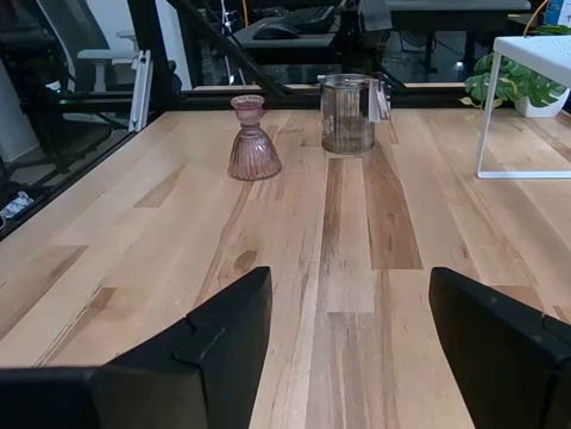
Between the spot at pixel 544,200 and the spot at pixel 443,403, how far is it? Report lengths in centimetres. Tell me briefly.
Somewhere around 28.5 cm.
Between the spot at pixel 92,321 and the spot at pixel 100,235, how far is it? Report lengths in centimetres. Tell me briefly.
Somewhere around 12.2 cm.
Between the spot at pixel 196,206 and the spot at pixel 482,67, how far is it? Report lengths in centimetres. Tell me briefly.
Somewhere around 52.5 cm.
